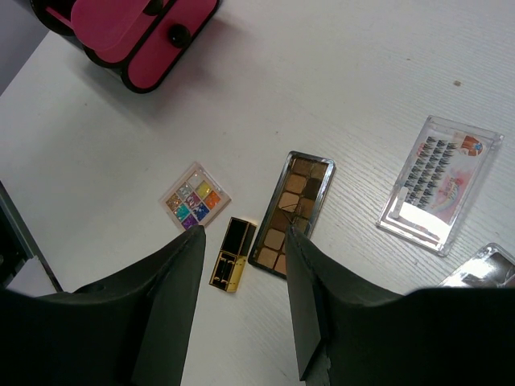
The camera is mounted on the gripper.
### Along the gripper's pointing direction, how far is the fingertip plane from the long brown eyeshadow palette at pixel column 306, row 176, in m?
Approximately 0.147 metres.

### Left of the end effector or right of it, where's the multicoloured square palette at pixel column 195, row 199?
Left.

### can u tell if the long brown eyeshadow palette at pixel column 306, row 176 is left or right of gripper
Right.

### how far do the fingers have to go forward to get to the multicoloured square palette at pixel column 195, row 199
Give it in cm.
Approximately 15.8 centimetres.

